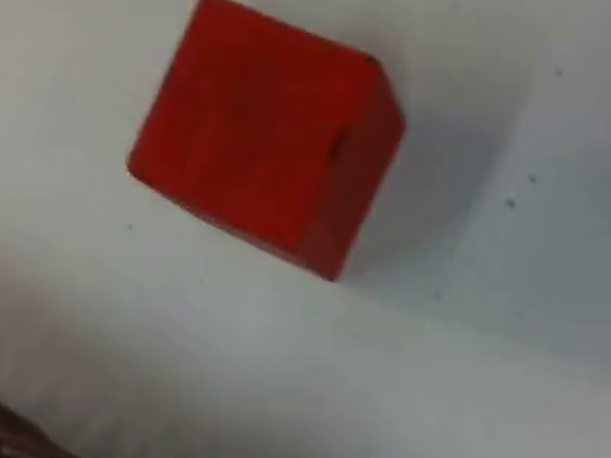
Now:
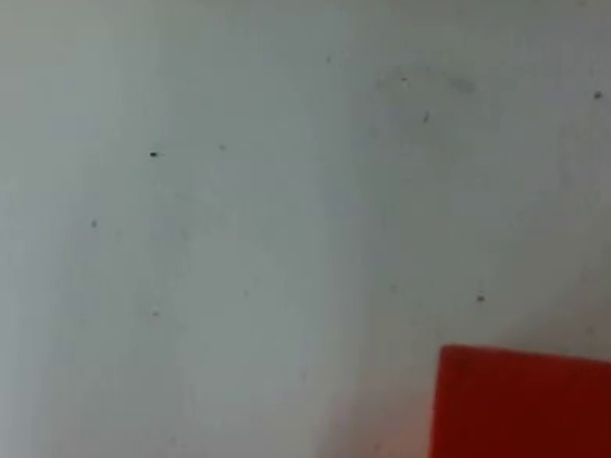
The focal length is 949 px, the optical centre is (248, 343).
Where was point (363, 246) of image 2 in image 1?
out of view
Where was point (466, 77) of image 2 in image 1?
out of view
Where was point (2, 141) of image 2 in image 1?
out of view
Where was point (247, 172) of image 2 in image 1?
out of view
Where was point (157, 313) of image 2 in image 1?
out of view
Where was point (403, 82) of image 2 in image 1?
out of view
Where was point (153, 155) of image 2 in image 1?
out of view
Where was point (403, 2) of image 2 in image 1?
out of view
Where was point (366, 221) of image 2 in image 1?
out of view
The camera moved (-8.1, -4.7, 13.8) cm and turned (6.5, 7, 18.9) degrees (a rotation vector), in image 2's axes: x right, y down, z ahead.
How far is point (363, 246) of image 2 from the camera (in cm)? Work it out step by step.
In image 1: out of view, so can't triangulate
Depth ≈ 14.7 cm
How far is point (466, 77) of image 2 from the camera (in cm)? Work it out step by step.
In image 1: out of view, so can't triangulate
Depth ≈ 14.7 cm
